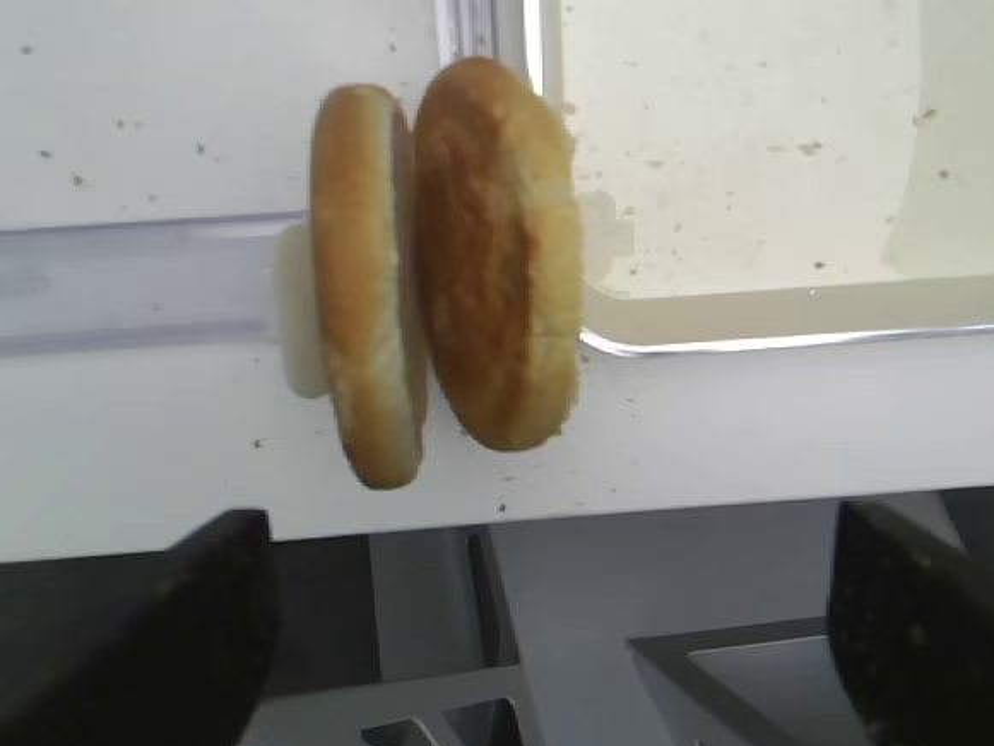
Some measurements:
Question: How far to the side of the end effector does the tray at [770, 317] lie? Round it.
Answer: 0.06 meters to the right

Question: The bun halves at [454, 274], left of the hand or right of it?
Answer: left

Question: Up-down offset from the TCP line to the bun halves at [454, 274], per the wrist camera? Round it.
Answer: 0.02 meters up

Question: Tell me whether the jaws would still fall short of the bun halves at [454, 274] once pushed 0.05 meters along their axis. Yes or no?
Answer: yes

